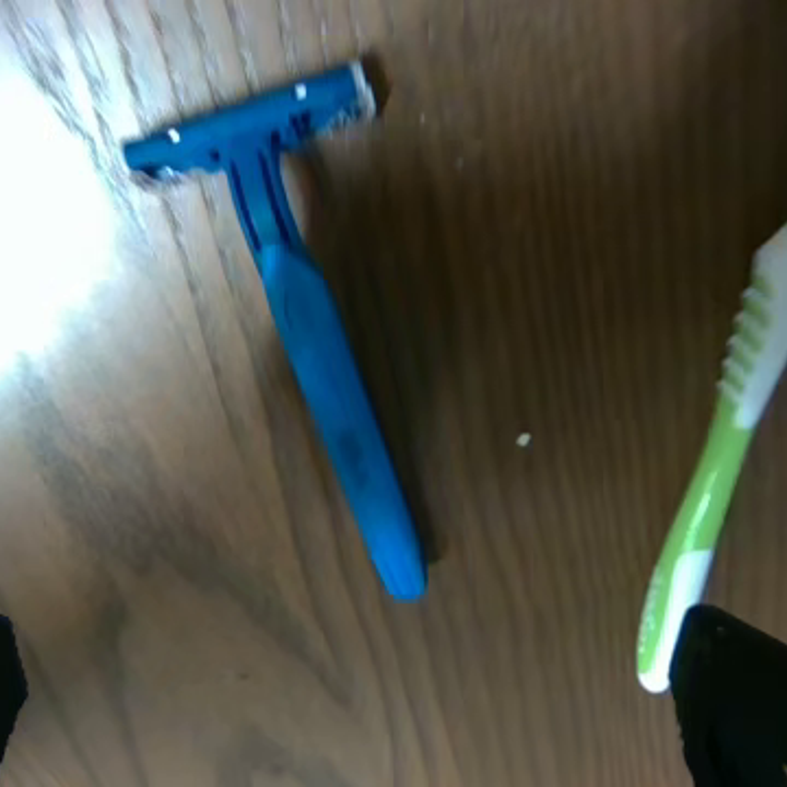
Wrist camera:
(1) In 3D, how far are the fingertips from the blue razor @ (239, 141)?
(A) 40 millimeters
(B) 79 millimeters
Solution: B
